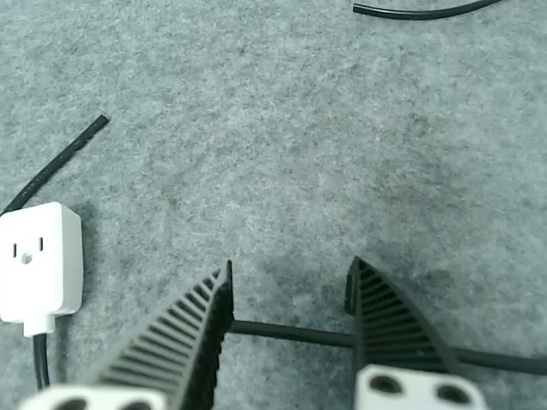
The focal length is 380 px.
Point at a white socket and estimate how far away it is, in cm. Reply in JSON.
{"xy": [38, 260], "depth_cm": 16.4}
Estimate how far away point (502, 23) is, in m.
0.213
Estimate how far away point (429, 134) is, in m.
0.190
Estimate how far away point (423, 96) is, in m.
0.199
